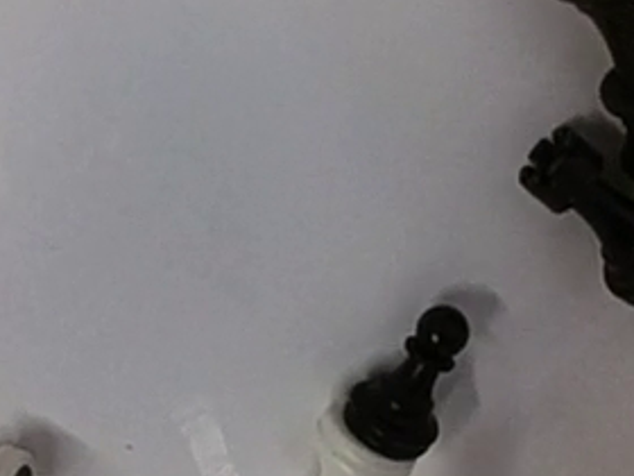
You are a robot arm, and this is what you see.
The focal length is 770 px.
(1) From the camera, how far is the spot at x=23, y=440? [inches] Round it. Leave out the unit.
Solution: 5
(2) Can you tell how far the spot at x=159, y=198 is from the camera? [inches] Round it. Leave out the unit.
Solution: 4
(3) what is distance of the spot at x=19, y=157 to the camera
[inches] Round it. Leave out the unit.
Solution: 4
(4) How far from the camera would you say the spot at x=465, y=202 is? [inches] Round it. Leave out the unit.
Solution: 4
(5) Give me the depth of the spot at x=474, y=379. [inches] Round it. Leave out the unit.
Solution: 5
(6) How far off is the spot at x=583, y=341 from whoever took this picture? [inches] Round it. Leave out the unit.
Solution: 5
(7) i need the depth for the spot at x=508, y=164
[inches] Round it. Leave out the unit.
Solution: 4
